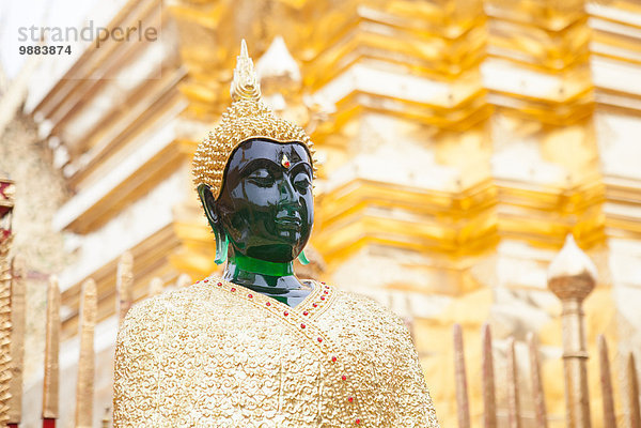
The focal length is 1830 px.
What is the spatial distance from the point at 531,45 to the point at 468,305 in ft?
6.17

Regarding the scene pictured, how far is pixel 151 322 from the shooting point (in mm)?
4761

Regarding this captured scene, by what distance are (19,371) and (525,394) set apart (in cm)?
395

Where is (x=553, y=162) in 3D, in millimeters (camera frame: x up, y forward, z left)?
(292, 10317, -1314)

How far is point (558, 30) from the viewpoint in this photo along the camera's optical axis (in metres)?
10.8

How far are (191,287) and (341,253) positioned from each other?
4828mm

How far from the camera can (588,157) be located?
33.0 feet

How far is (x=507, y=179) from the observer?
979cm

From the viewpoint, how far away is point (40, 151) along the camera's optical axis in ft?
46.8

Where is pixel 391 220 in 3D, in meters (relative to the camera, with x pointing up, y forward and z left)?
(-0.04, 9.72, -0.38)

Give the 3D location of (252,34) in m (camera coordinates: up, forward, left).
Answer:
(1.08, 11.05, 0.41)

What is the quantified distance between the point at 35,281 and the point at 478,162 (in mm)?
4475

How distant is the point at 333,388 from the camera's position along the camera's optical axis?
4.57 m

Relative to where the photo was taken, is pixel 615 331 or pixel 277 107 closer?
pixel 277 107

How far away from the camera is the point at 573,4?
423 inches

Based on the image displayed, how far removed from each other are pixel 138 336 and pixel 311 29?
6.51m

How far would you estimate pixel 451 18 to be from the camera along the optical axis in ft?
35.8

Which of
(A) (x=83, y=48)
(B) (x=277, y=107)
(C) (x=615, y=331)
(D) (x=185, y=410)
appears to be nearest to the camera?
(D) (x=185, y=410)

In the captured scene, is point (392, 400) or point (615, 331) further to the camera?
point (615, 331)

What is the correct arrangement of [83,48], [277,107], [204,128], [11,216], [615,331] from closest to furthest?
[11,216], [277,107], [615,331], [204,128], [83,48]

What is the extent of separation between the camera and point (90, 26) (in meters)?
13.2

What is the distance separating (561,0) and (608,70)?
0.73 m

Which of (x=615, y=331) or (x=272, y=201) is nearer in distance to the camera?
(x=272, y=201)
